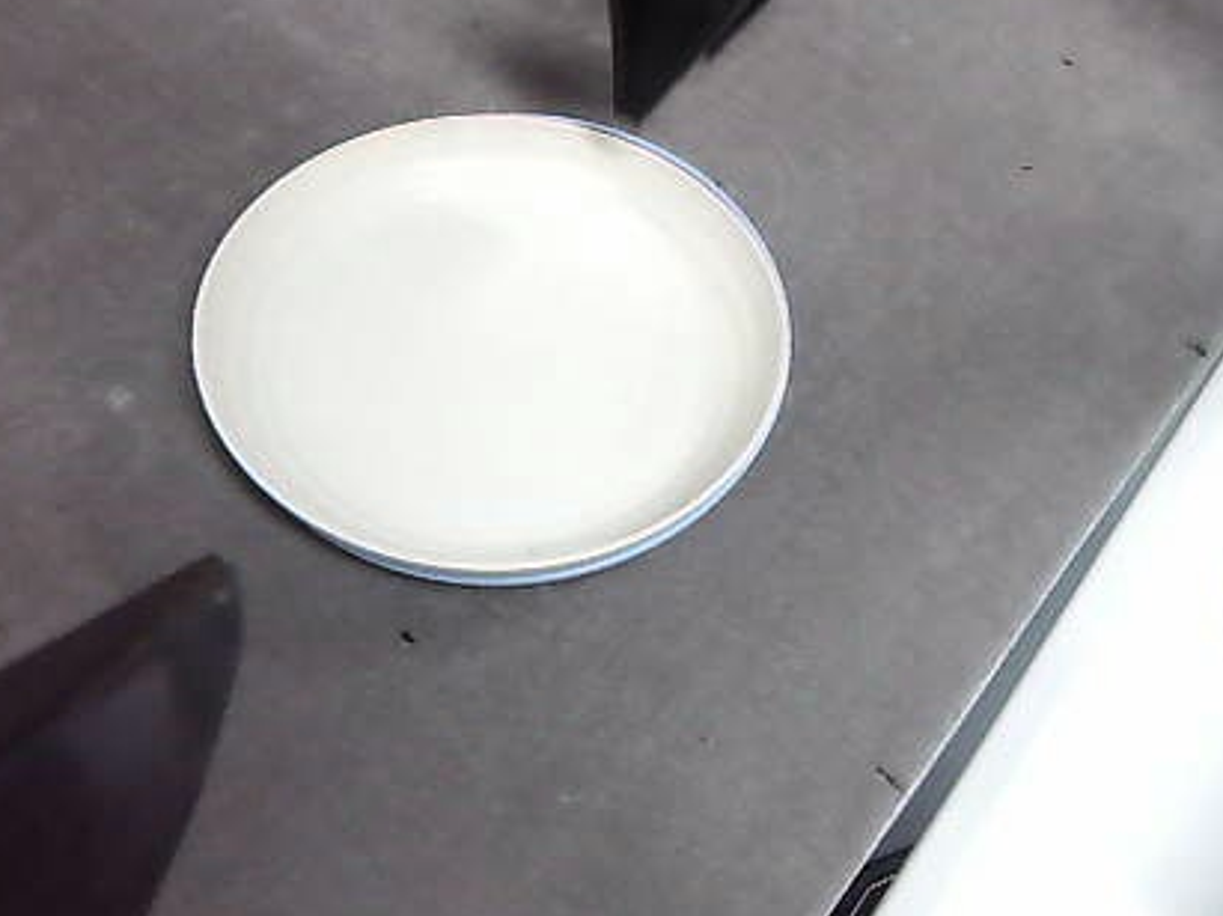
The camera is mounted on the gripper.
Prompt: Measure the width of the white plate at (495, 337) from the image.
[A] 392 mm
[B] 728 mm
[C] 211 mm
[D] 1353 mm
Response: C

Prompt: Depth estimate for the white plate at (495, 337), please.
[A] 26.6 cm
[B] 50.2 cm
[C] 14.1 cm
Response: B

